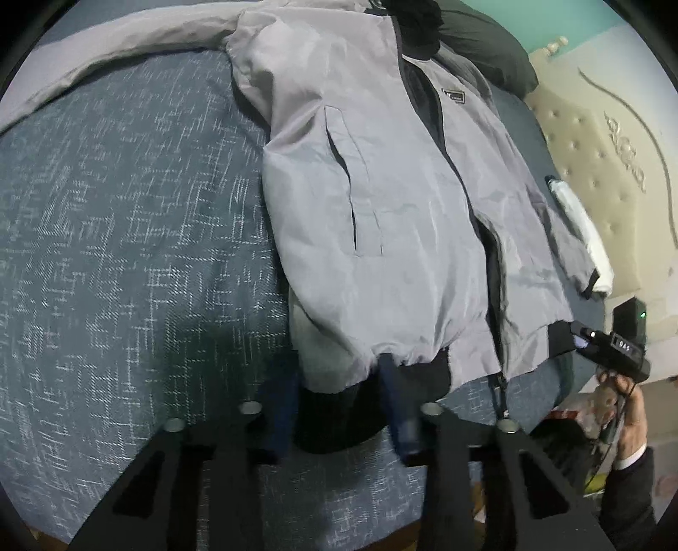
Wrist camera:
nearer item, the spot at (461, 95) vs the spot at (155, 420)	The spot at (155, 420).
the spot at (350, 407) depth value	11.3 centimeters.
real distance the spot at (155, 420) to the spot at (123, 204)	10.4 centimeters.
depth reading for the spot at (211, 295)	11.2 centimeters.
